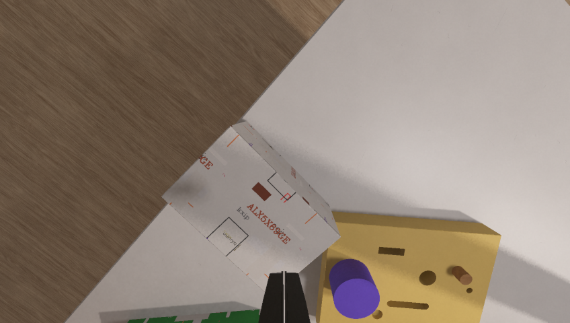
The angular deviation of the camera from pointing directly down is 12°.
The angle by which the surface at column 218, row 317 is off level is 90°.
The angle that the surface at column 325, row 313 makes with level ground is 0°.
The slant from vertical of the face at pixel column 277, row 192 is 90°.
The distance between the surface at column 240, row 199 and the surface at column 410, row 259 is 21 centimeters.
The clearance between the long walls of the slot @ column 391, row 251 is 1 centimeter.
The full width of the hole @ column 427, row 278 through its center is 2 centimeters.
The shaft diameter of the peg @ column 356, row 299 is 5 centimeters.
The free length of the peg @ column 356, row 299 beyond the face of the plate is 4 centimeters.
